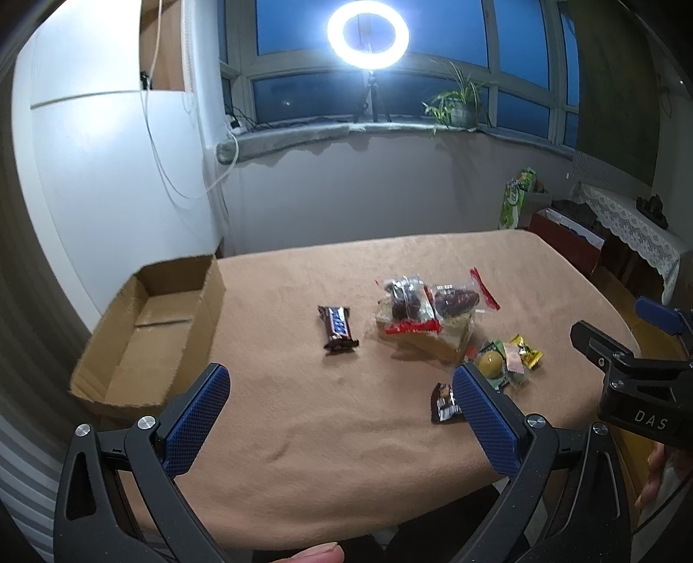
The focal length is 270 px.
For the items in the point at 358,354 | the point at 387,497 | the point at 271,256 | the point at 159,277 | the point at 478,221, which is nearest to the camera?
the point at 387,497

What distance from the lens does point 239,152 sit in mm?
708

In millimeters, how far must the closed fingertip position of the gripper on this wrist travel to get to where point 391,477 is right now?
139

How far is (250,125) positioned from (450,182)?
2.997 feet

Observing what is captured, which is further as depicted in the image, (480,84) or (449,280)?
(480,84)

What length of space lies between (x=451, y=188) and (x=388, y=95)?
34.64 inches

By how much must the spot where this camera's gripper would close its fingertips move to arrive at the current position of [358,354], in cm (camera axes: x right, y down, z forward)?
(1.9, 3.9, 16.1)

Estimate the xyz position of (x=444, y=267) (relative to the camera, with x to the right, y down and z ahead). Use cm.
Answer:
(17.2, -3.6, 42.0)

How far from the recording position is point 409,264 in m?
0.43

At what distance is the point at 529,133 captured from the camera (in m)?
1.42

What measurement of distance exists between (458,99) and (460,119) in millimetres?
84

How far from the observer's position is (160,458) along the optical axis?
0.175 ft

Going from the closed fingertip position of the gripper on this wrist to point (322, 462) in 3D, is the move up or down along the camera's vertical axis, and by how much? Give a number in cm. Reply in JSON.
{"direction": "down", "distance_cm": 11.6}

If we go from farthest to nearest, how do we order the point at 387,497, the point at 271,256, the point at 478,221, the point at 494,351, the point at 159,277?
the point at 478,221, the point at 271,256, the point at 159,277, the point at 494,351, the point at 387,497

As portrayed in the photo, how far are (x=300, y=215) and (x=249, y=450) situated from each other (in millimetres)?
773

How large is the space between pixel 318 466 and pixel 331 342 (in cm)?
13.5

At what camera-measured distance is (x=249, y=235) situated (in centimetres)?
88.4

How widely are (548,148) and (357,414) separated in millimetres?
1272

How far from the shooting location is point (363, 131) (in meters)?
0.73

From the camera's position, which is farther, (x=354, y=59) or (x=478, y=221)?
(x=478, y=221)

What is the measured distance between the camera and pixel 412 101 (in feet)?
4.25

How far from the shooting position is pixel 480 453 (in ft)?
0.61

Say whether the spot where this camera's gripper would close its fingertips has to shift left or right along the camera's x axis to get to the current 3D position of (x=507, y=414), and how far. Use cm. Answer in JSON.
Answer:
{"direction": "right", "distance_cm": 5.4}

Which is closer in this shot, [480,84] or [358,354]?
[358,354]

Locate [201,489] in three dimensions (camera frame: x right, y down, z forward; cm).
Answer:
(-12.8, 18.3, 16.6)

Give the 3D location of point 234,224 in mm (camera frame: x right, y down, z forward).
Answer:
(-368, -221, 852)

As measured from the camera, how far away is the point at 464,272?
0.40m
